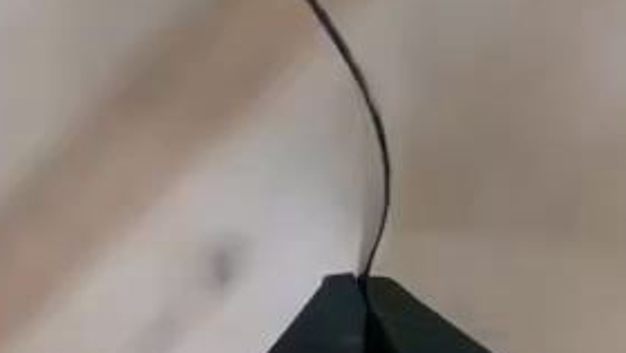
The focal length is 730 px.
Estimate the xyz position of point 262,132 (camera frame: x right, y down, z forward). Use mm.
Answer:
(-8, -7, 120)

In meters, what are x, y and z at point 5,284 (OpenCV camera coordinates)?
(-0.059, 0.021, 0.138)

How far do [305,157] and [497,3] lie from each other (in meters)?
0.04

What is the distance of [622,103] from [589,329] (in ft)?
0.12

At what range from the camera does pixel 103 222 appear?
13.0 cm

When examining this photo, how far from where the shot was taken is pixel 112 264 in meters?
0.13

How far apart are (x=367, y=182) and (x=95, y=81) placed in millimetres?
49

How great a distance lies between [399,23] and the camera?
111mm

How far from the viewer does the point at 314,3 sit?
0.11 m

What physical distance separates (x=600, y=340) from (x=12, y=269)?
4.21 inches

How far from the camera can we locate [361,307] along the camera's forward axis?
0.303 feet

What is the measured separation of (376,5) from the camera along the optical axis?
111 mm

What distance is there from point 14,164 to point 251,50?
5.0 centimetres

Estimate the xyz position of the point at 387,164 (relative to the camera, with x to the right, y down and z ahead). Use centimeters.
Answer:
(1.2, -0.2, 11.8)

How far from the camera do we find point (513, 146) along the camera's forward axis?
113mm

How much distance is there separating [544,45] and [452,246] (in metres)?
0.04

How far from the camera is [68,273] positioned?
0.14m

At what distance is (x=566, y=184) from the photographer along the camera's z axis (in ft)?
0.37
